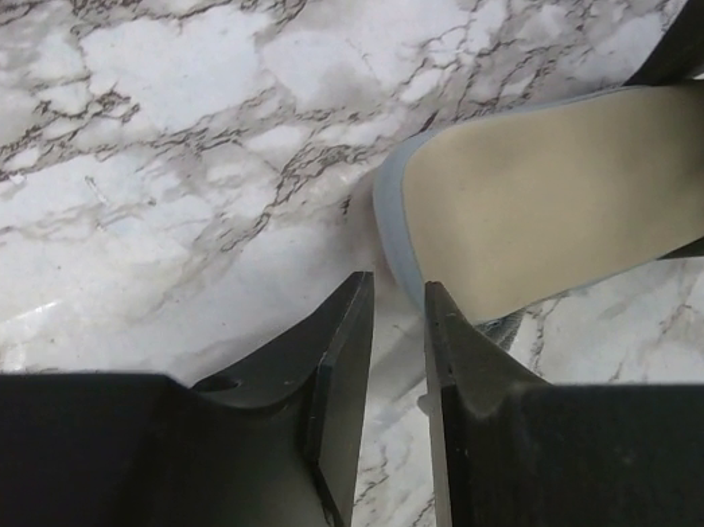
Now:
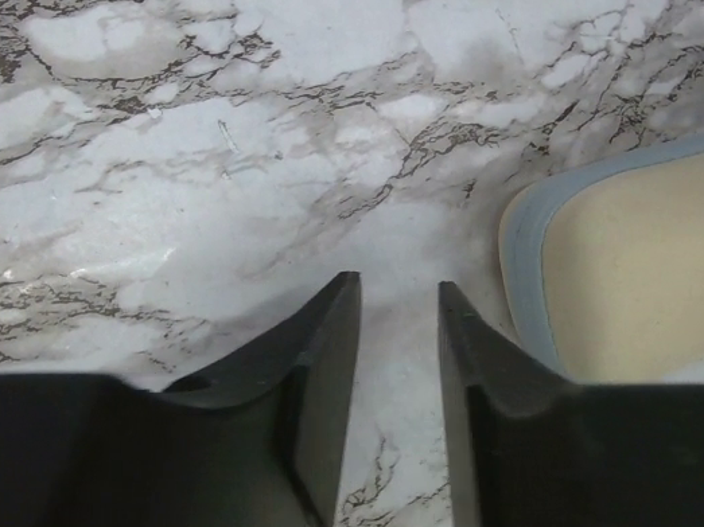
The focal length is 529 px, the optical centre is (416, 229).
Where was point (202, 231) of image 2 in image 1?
[83, 285]
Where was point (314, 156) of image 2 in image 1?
[188, 197]
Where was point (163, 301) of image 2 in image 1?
[50, 359]
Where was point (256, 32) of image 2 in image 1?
[112, 90]
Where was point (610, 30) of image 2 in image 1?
[457, 44]
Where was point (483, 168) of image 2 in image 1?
[356, 184]
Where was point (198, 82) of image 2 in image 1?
[59, 144]
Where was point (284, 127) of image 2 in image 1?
[154, 174]
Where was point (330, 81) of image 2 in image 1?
[193, 125]
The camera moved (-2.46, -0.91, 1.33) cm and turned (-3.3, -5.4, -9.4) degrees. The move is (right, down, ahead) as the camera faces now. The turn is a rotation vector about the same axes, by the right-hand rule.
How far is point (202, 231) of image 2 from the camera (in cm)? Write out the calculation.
Match in image 1: (83, 285)
Lens distortion: small
Corrected for the turn = (83, 285) rotated by (3.3, 5.4, 9.4) degrees = (147, 204)
Disparity in x = 147 − 202 = -55 px
Pixels from centre = 147 − 416 = -269 px
Depth = (focal length × move right − pixels from centre × move ahead) ÷ disparity = (529 × (-2.46) − (-269) × 1.33) ÷ (-55) = (-1301.34 − (-357.77)) ÷ (-55) = -943.57 ÷ (-55) = 17.2 cm
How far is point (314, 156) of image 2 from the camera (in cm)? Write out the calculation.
Match in image 1: (188, 197)
Lens distortion: small
Corrected for the turn = (188, 197) rotated by (3.3, 5.4, 9.4) degrees = (254, 136)
Disparity in x = 254 − 314 = -60 px
Pixels from centre = 254 − 416 = -162 px
Depth = (focal length × move right − pixels from centre × move ahead) ÷ disparity = (529 × (-2.46) − (-162) × 1.33) ÷ (-60) = (-1301.34 − (-215.46)) ÷ (-60) = -1085.88 ÷ (-60) = 18.1 cm
